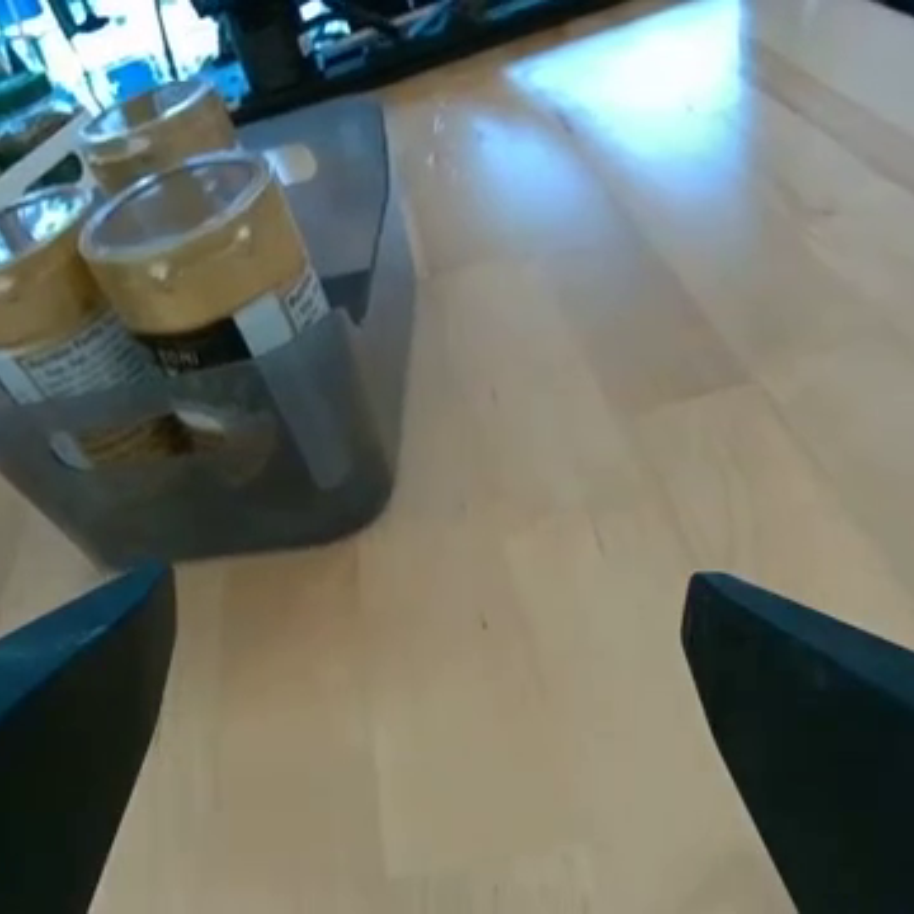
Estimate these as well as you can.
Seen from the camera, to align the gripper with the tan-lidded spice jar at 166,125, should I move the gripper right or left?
left
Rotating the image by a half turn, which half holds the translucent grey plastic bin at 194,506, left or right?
right
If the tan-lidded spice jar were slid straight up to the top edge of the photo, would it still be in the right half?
no
